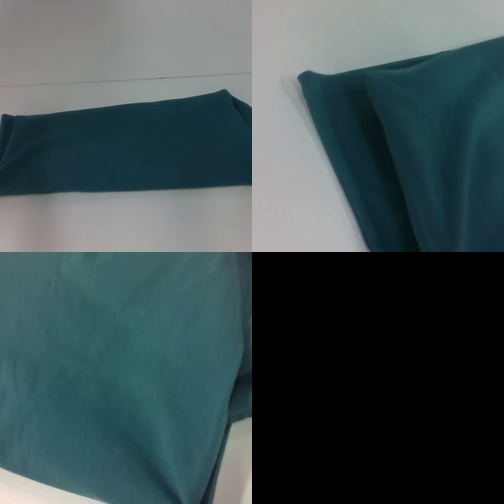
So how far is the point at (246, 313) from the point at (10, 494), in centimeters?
21.0cm
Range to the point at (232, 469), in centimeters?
19.2cm
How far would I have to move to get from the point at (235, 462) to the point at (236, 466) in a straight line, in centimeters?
0.2cm
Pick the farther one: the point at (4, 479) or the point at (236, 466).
the point at (4, 479)
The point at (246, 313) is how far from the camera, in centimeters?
22.9cm
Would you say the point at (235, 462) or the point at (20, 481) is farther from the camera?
the point at (20, 481)
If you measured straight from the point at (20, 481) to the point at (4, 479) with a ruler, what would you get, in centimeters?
1.4cm
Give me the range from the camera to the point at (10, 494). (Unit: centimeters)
22.4cm
